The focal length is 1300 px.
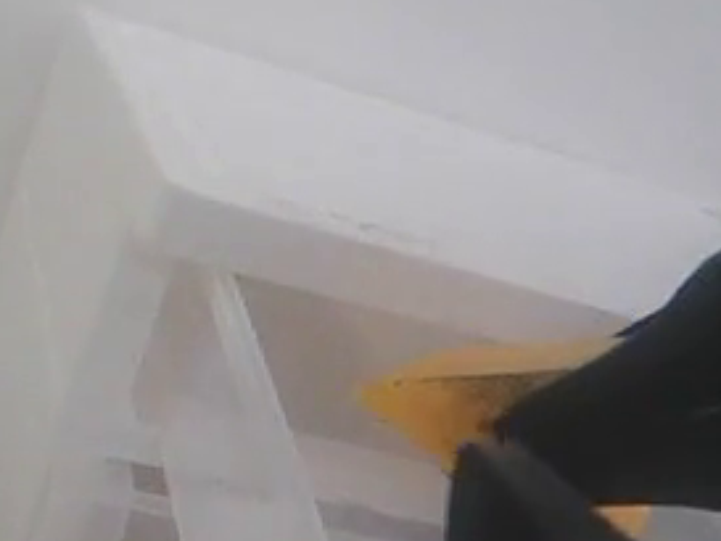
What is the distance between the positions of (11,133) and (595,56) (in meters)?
0.27

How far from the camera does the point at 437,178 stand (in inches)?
18.68

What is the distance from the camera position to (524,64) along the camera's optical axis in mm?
600

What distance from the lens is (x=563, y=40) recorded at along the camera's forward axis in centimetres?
60.0

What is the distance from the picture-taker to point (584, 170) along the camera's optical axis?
60.8 cm

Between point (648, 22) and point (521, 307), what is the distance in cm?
27.6

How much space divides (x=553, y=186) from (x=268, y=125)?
0.15 metres

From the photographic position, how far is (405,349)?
0.39 metres

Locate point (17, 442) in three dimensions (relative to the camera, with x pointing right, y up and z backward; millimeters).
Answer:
(-116, -58, -434)

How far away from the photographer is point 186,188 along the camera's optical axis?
0.34 m

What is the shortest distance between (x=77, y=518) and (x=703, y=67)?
0.38m

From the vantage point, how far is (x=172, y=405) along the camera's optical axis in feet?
1.25

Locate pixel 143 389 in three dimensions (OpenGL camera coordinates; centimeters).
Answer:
(-6.3, -3.5, -37.7)

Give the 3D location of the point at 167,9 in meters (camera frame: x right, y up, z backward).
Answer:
(-0.083, 0.112, -0.550)

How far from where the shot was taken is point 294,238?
0.35 metres

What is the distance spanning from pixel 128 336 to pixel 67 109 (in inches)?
6.10

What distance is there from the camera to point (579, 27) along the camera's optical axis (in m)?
0.60

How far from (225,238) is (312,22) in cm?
24.6
